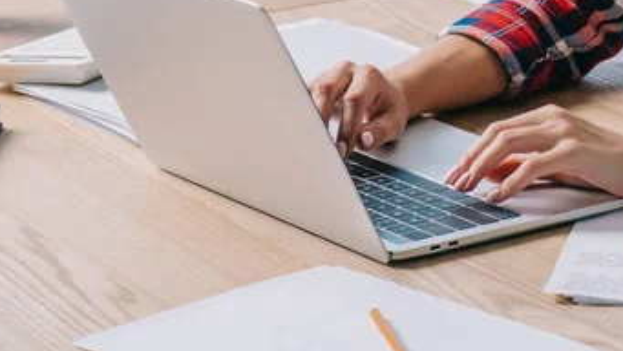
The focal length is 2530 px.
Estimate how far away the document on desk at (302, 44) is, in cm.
232.8
